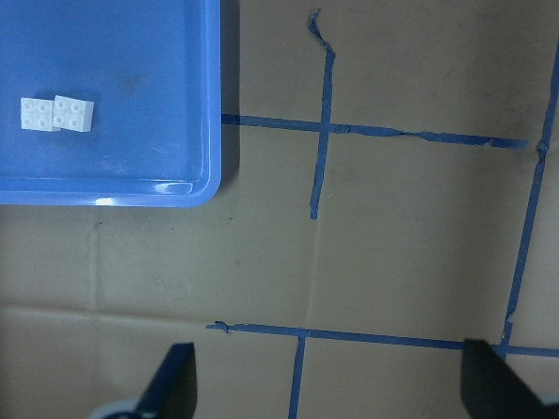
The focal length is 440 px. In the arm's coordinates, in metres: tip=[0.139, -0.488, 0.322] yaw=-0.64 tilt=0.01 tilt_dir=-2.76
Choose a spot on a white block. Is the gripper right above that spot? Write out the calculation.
White block: at (72, 113)
Spot straight below the gripper: (307, 209)
Error right in the picture ≈ -0.239 m
Error up in the picture ≈ 0.109 m
Picture right, in the arm's axes = (cos(yaw), sin(yaw)) = (cos(-0.64), sin(-0.64)) = (0.802, -0.597)
Picture up, in the arm's axes = (-sin(yaw), cos(yaw)) = (0.597, 0.802)
Move = error right × picture right + error up × picture up = -0.239 × (0.802, -0.597) + 0.109 × (0.597, 0.802) = (-0.127, 0.230) m
Target = tip + move = (0.139, -0.488) + (-0.127, 0.230) = (0.012, -0.258) m
Distance to move = √((-0.127)² + 0.230²) = 0.263 m
Lined up (within 0.02 m)? 0.263 ≥ 0.02, so no
